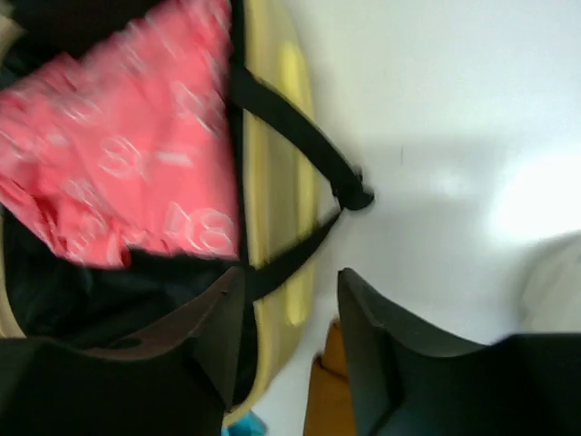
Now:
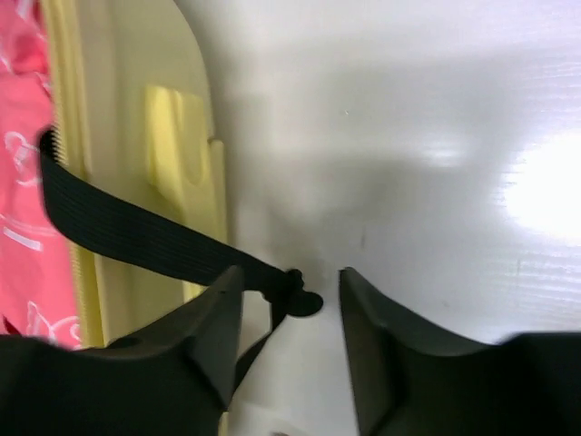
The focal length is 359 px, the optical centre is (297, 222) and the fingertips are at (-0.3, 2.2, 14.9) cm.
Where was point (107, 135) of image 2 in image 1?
[267, 62]
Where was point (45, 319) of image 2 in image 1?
[184, 212]
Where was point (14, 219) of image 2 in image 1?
[169, 141]
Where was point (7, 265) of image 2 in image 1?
[153, 180]
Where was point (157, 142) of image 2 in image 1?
[287, 71]
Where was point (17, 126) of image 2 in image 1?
[181, 76]
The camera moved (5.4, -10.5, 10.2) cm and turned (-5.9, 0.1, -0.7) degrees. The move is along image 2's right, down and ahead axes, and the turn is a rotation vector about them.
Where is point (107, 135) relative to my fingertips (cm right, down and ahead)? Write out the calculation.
Match in image 1: (267, 62)
Lens distortion: small
Without the rotation = (267, 62) rotated by (5.9, -0.1, 0.7) degrees = (267, 15)
Parallax in x = 267 - 107 = 160 px
Pixels from centre = 267 - 297 = -30 px
Depth = (focal length * move right - pixels from centre * move ahead) / parallax = (359 * 5.4 - (-30) * 10.2) / 160 = (1938.6 - (-306)) / 160 = 2244.6 / 160 = 14.0 cm
Right of the camera = (x - centre x) * depth / focal length = (107 - 297) * 14.0 / 359 = -7.4 cm
Down from the camera = (y - centre y) * depth / focal length = (135 - 222) * 14.0 / 359 = -3.4 cm
From the fingertips = (right, down, depth) - fingertips = (-7.4, -3.4, 14.0) - (-0.3, 2.2, 14.9) = (-7.1, -5.6, -0.9) cm
If I closed now, would that point be between the fingertips? no
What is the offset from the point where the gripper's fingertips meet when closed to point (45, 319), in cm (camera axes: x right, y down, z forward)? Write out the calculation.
Match in image 1: (184, 212)
Lens distortion: small
Without the rotation = (184, 212) rotated by (5.9, -0.1, 0.7) degrees = (183, 173)
Parallax in y = 173 - 319 = -146 px
Pixels from centre = 173 - 222 = -49 px
Depth = (focal length * move down - pixels from centre * move ahead) / parallax = (359 * (-10.5) - (-49) * 10.2) / (-146) = (-3769.5 - (-499.8)) / (-146) = -3269.7 / (-146) = 22.4 cm
Right of the camera ≈ -16.0 cm
Down from the camera ≈ 6.1 cm
From the fingertips = (right, down, depth) - fingertips = (-16.0, 6.1, 22.4) - (-0.3, 2.2, 14.9) = (-15.7, 3.9, 7.5) cm
If I closed now, would that point be between the fingertips? no
